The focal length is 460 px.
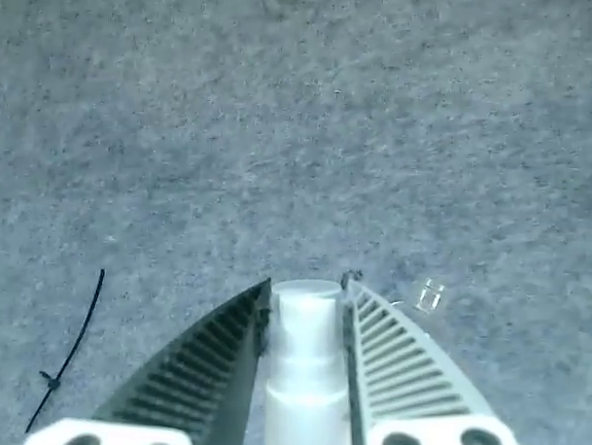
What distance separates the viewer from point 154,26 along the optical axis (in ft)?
0.897

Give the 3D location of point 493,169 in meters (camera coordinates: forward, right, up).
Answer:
(0.234, 0.098, 0.026)

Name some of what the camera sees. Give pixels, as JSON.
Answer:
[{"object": "black cable tie", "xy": [54, 383]}]

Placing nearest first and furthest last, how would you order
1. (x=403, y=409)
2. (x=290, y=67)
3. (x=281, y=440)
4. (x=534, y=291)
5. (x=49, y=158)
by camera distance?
(x=403, y=409) → (x=281, y=440) → (x=534, y=291) → (x=290, y=67) → (x=49, y=158)

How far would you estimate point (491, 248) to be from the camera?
232 mm

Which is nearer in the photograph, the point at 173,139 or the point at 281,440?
the point at 281,440

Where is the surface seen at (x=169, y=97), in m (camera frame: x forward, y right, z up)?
(0.270, -0.073, 0.072)

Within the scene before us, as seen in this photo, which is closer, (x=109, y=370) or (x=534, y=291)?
(x=534, y=291)

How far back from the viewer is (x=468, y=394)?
0.087 m

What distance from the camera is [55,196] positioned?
0.281 metres

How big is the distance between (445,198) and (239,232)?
110 mm

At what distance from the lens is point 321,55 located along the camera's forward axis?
0.253m

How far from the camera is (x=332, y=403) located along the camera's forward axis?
0.123m

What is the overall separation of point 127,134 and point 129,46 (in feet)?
0.171

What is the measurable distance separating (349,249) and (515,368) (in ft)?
0.321

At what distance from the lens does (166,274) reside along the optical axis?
0.867ft

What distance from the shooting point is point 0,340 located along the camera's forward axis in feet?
0.929

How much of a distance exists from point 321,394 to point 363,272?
126mm
